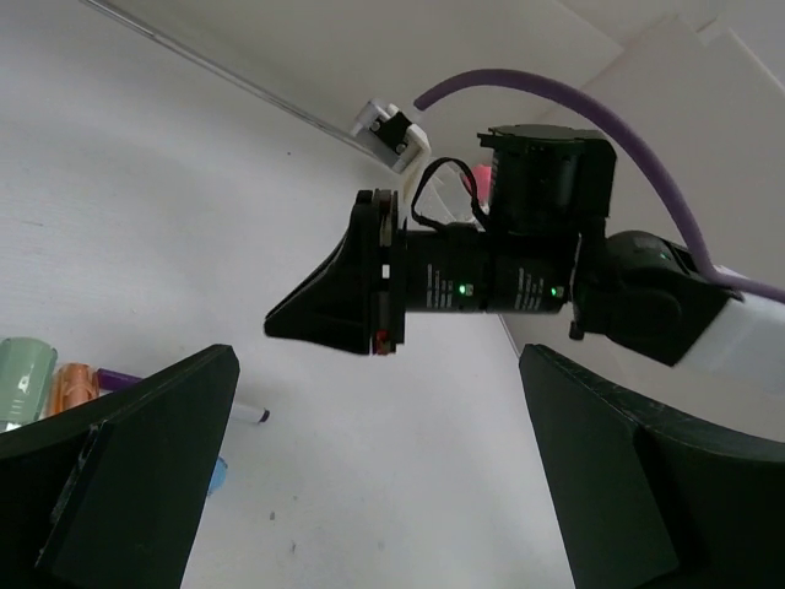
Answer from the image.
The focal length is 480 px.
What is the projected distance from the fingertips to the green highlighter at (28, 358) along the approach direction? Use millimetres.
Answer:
Looking down the gripper's axis, the fingertips are behind the green highlighter at (28, 358) by 55 mm.
